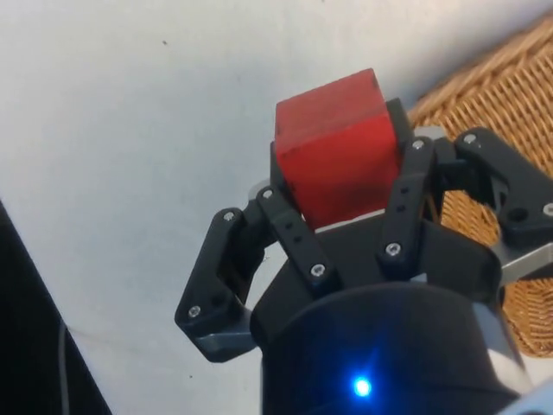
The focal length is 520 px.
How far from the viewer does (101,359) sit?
0.614 m

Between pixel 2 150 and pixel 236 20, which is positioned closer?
pixel 236 20

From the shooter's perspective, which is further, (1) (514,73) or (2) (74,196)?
(2) (74,196)

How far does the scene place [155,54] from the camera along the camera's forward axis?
0.378 metres

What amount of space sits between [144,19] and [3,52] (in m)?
0.110

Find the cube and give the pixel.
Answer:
[337, 145]

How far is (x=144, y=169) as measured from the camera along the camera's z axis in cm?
44.1

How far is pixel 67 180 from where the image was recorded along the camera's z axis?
45.3 cm

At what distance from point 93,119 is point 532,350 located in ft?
1.393

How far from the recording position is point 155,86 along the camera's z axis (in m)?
0.393

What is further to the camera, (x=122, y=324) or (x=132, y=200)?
(x=122, y=324)

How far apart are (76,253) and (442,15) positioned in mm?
380

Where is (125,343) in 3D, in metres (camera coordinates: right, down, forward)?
(-0.171, 0.142, 0.594)

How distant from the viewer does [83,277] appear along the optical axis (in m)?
0.527

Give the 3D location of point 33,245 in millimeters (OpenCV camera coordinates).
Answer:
(-233, 28, 504)

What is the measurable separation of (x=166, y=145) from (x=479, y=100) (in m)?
0.240

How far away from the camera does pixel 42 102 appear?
1.333 feet

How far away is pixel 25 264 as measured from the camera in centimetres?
52.3
